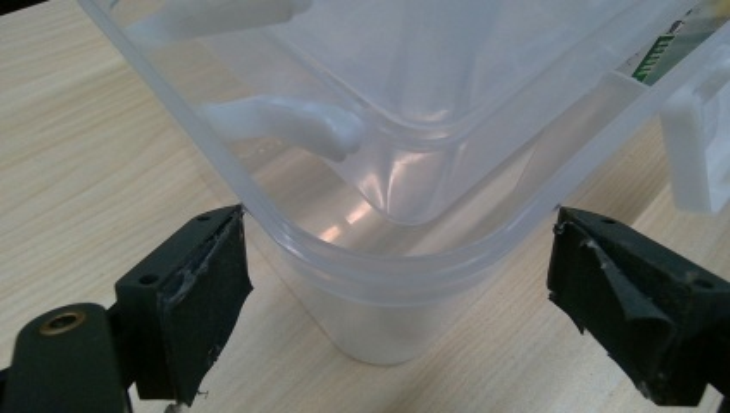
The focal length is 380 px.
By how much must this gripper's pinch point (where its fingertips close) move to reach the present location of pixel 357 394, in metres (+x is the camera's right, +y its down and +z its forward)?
(-0.013, 0.068, 0.036)

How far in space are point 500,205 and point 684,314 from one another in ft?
0.466

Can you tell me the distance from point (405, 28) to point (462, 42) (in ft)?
0.142

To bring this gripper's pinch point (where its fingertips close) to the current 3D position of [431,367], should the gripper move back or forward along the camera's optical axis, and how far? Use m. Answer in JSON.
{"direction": "forward", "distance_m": 0.041}

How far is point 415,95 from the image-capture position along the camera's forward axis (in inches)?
9.69

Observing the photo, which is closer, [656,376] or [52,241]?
[656,376]

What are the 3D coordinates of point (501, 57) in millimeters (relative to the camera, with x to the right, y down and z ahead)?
(97, -106, 265)

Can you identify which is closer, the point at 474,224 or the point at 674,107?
the point at 674,107

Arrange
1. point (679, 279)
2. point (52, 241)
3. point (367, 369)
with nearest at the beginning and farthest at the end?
point (679, 279), point (367, 369), point (52, 241)

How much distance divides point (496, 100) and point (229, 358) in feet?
0.703

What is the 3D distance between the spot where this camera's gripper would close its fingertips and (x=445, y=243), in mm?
82

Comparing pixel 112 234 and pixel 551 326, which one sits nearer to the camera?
pixel 551 326

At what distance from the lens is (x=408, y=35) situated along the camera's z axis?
27.5 centimetres

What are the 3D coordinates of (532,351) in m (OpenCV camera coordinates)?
(0.071, 0.062, 0.158)

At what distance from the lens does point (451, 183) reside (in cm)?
21.0

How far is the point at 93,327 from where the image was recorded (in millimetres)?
61

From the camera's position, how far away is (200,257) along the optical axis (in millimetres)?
74

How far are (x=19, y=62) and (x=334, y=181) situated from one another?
269mm

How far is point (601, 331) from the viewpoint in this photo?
7.7 cm

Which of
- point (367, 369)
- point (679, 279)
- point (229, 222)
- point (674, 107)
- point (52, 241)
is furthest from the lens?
point (52, 241)

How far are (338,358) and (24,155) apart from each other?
0.228 m

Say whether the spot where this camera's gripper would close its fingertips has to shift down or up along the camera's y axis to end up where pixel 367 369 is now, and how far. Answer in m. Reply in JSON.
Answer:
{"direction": "down", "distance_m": 0.060}

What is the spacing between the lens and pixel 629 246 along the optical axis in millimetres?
74

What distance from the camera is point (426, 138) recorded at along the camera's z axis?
228 millimetres

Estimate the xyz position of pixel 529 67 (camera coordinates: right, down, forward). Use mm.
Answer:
(115, -97, 260)

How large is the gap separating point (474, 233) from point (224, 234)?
13.9 centimetres

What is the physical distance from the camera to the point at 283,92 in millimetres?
248
